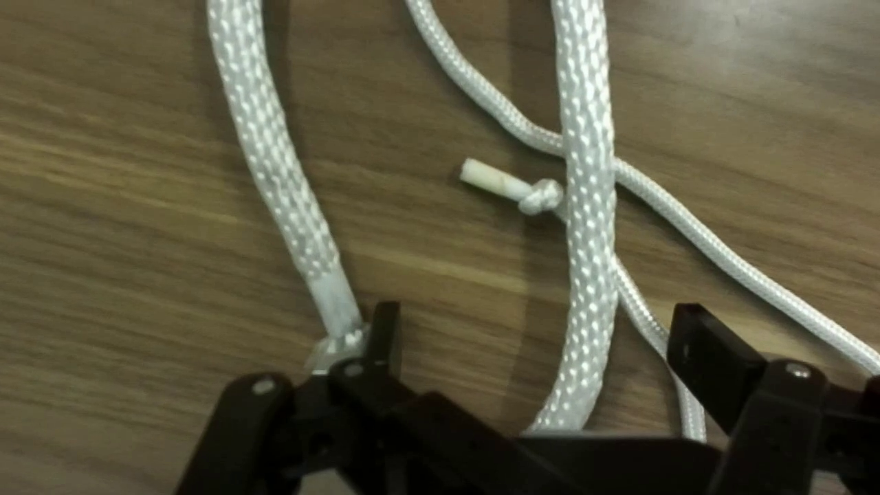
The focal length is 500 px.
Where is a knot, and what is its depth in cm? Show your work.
Location: (545, 196)
Opposite edges: (531, 214), (556, 181)
Span in pixels = √((556 − 531)² + (214 − 181)²) = 41 px
Real span ≈ 1.2 cm
Depth = focal length × real span / span in pixels = 500 × 1.2 / 41 = 14.6 cm
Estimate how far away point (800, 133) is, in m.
0.158
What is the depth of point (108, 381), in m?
0.163
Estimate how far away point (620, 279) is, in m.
0.162
